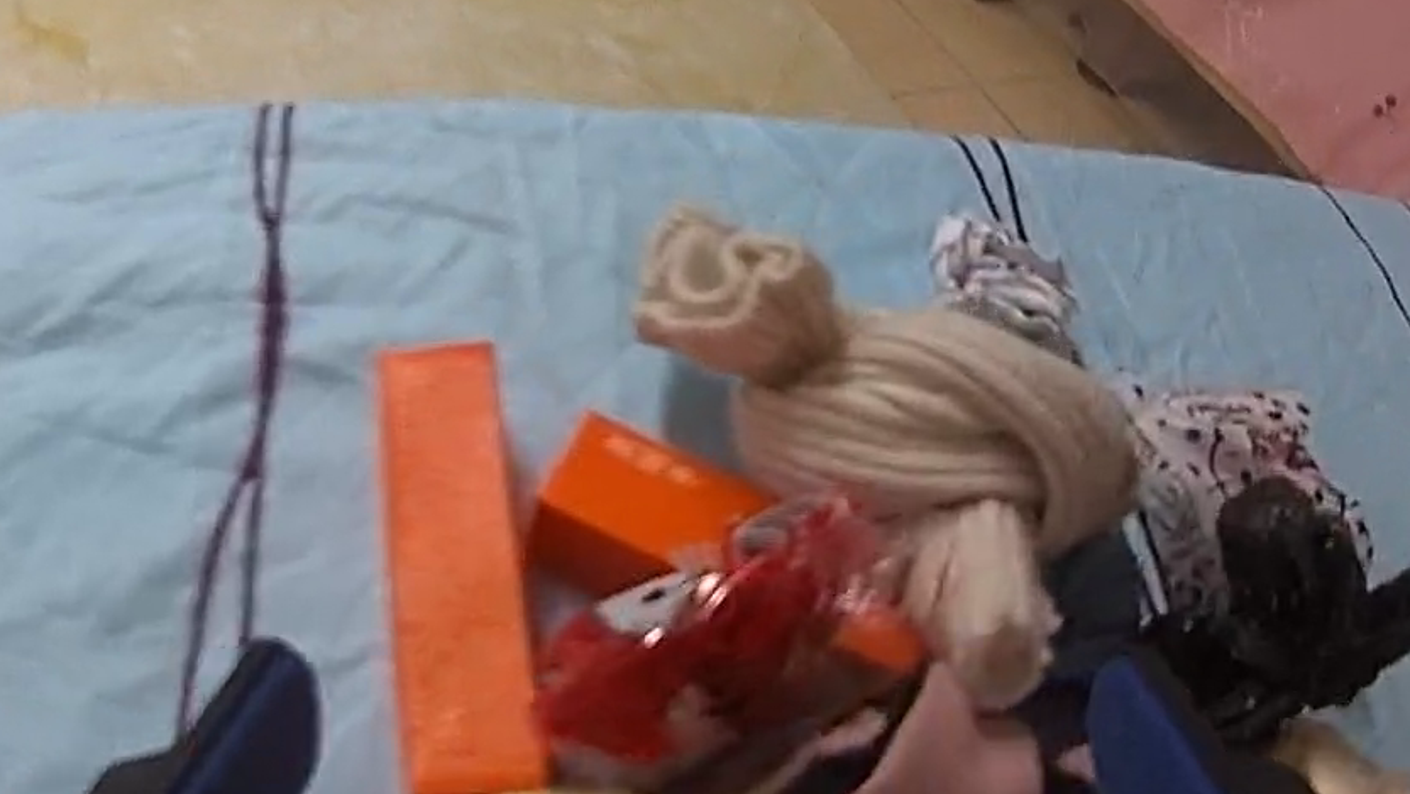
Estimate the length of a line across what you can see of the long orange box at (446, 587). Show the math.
Real size ≈ 2.3 cm
Edges: (389, 595), (523, 578)
Size in the image = √((523 − 389)² + (595 − 578)²) = 135 px
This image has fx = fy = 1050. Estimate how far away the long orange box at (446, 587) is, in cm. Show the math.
Distance from the camera = focal length × real size ÷ size in the image = 1050 × 2.3 ÷ 135 = 17.9 cm
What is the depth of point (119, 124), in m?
0.25
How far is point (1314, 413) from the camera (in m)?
0.28
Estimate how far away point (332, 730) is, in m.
0.17
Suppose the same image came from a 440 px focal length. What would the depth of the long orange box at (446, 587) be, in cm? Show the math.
Distance from the camera = focal length × real size ÷ size in the image = 440 × 2.3 ÷ 135 = 7.5 cm
